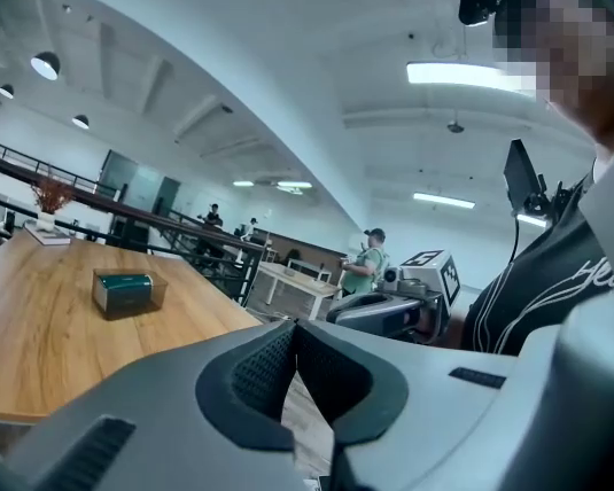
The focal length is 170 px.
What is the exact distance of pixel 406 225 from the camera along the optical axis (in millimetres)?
4543

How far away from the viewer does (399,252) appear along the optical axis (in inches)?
178.98

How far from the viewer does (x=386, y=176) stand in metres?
3.995

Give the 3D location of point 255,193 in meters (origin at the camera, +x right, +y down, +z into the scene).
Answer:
(-1.956, -1.995, 6.233)

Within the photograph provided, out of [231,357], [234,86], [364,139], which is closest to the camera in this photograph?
[231,357]

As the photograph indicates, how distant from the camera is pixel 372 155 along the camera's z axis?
11.331 ft

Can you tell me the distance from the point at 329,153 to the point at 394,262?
341.2 cm

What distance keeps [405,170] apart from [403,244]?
1.998 m

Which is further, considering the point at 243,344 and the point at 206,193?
the point at 206,193

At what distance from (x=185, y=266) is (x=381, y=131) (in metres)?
3.603

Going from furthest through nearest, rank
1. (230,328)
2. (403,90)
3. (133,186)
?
(133,186) → (403,90) → (230,328)

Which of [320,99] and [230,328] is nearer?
[230,328]

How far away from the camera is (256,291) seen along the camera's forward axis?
343.3 cm

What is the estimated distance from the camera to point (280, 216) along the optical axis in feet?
19.380

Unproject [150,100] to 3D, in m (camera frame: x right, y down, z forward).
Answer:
(-4.041, -3.813, 2.601)

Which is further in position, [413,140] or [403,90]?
[413,140]

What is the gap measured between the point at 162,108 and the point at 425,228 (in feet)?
26.046

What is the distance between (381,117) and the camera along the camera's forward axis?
241.2cm

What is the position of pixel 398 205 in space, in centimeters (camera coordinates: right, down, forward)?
(266.4, -110.9, 468.5)

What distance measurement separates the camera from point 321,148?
2.465m

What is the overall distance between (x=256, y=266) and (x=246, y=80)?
2.014 metres

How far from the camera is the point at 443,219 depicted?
13.530ft

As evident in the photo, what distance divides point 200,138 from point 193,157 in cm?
90.6
